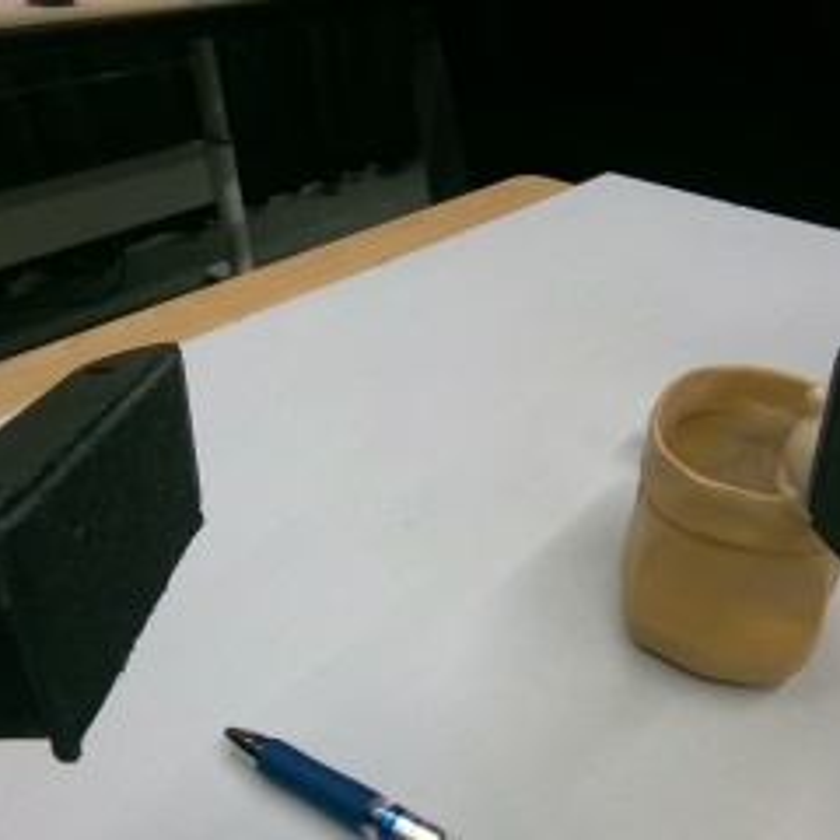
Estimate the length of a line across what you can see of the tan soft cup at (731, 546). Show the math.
Physical size ≈ 10.7 cm
Edge pixels: (731, 369), (731, 680)
Apparent size = 680 - 369 = 311 px
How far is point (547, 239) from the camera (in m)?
0.57
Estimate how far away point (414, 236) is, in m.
0.63
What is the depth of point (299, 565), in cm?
30.4
